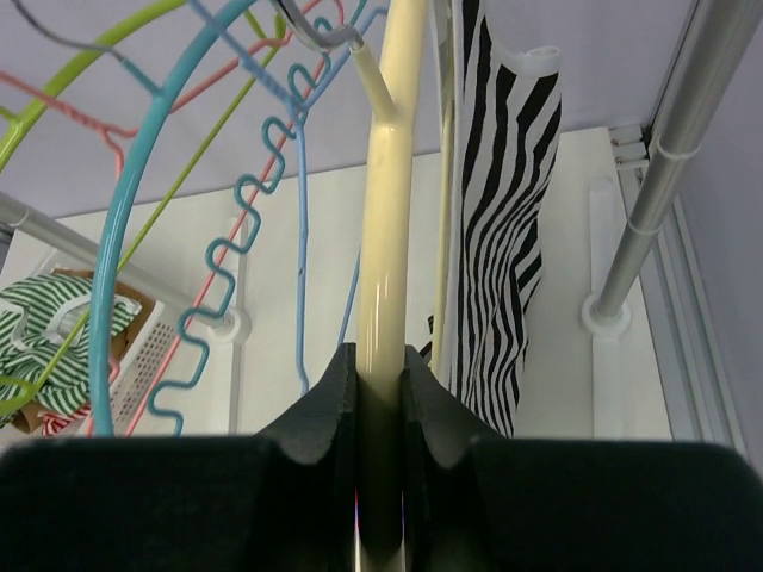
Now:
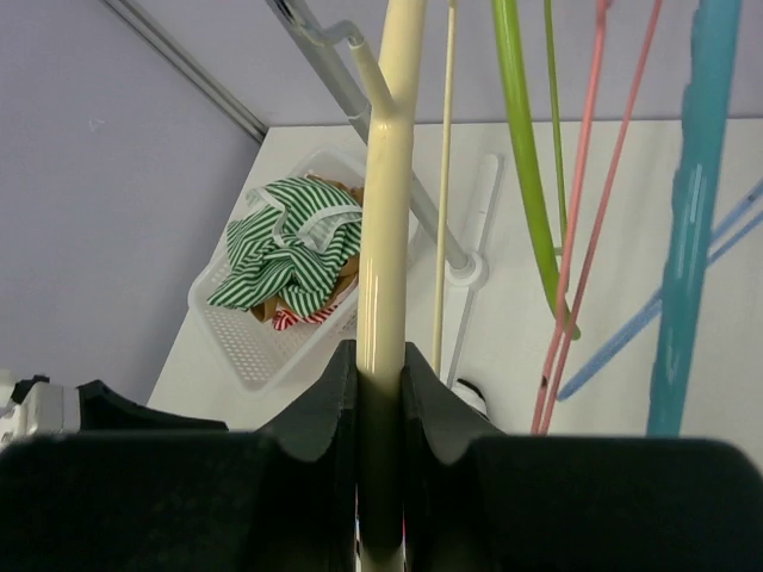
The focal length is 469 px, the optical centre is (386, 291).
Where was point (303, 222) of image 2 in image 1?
[49, 319]
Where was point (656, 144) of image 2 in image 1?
[362, 185]
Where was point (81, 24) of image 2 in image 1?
out of view
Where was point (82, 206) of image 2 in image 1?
out of view
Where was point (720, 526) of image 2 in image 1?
on the gripper
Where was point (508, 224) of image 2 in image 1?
[260, 276]
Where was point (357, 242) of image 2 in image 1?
[111, 326]
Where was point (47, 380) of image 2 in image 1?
out of view
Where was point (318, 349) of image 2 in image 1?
hidden
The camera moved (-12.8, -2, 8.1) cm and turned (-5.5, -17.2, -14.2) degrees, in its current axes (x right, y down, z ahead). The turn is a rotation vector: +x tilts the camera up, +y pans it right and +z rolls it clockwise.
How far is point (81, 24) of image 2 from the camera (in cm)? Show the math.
Same point in image 1: out of view, so can't triangulate
Depth: about 70.7 cm
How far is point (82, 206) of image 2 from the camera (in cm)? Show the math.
Same point in image 1: out of view, so can't triangulate
Depth: about 75.4 cm
